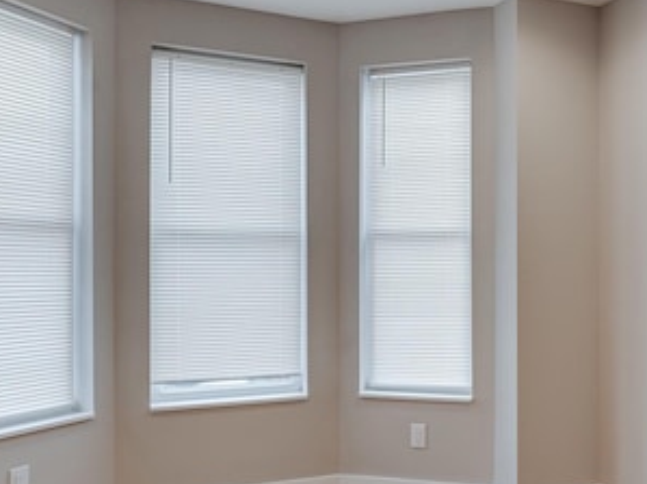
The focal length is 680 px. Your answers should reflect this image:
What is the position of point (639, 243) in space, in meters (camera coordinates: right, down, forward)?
(1.48, 0.00, 2.99)

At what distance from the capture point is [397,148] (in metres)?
3.60

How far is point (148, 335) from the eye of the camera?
11.3 feet

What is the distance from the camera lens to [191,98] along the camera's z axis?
11.6 ft

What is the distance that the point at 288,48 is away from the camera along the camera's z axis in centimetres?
365

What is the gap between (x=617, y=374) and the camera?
10.2 feet

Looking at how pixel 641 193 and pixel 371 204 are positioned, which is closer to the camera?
pixel 641 193

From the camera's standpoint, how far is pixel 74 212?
129 inches

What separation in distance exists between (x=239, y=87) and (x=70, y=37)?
776mm

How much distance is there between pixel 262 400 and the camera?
356cm

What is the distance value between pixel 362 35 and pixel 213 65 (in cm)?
79

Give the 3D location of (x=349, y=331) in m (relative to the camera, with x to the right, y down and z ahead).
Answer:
(0.15, 0.48, 3.63)

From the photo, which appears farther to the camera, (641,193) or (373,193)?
(373,193)

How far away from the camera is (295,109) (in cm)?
369

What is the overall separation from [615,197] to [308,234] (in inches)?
62.4

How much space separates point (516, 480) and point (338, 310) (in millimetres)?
1265

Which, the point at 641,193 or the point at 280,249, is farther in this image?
the point at 280,249

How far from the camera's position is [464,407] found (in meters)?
3.39

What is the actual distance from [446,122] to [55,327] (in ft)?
6.85

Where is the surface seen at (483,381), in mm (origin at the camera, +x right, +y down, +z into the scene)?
(821, 713, 3353)

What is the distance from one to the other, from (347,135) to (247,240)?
77 cm
